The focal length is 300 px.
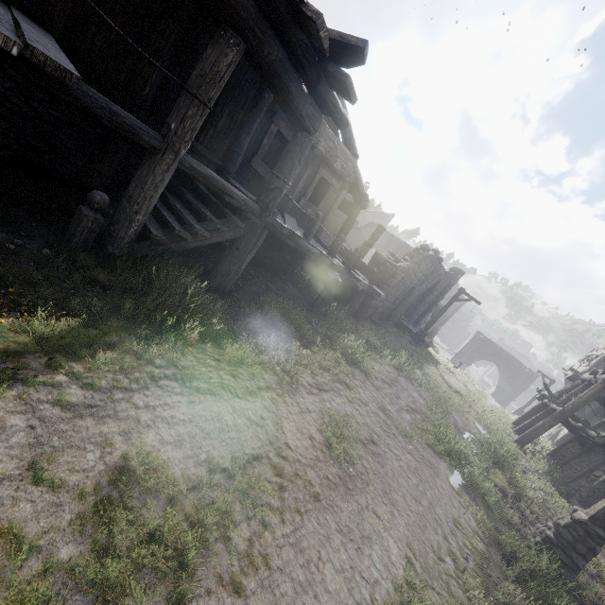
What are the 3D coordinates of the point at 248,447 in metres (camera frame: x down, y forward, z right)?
(1.66, 3.47, -0.62)

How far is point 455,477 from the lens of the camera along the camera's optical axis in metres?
6.34

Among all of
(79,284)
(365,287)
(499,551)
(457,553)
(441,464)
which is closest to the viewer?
(79,284)

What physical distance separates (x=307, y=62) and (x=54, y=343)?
5.65 meters

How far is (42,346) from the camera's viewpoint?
2957mm

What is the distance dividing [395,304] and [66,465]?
18.2 metres

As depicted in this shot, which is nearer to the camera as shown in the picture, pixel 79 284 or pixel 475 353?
pixel 79 284

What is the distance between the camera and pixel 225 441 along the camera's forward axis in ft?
10.9

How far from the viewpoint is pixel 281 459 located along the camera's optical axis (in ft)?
12.0

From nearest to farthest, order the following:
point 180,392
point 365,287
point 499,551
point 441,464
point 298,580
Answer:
1. point 298,580
2. point 180,392
3. point 499,551
4. point 441,464
5. point 365,287

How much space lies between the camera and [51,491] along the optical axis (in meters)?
2.08

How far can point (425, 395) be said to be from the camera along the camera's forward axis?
10.4 metres

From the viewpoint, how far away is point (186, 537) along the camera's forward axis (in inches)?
92.7

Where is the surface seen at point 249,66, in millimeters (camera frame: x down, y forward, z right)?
(-5324, 6828, -1206)

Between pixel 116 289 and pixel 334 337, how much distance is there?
266 inches

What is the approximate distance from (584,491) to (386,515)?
1285cm

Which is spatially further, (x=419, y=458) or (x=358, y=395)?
(x=358, y=395)

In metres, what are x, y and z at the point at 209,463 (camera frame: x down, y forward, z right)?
(1.60, 3.00, -0.92)

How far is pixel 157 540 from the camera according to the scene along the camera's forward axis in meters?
2.21

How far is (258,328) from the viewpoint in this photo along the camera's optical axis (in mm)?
6676

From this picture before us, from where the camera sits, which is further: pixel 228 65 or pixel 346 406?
pixel 346 406

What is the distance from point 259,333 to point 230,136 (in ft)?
16.1

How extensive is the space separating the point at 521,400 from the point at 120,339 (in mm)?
91218
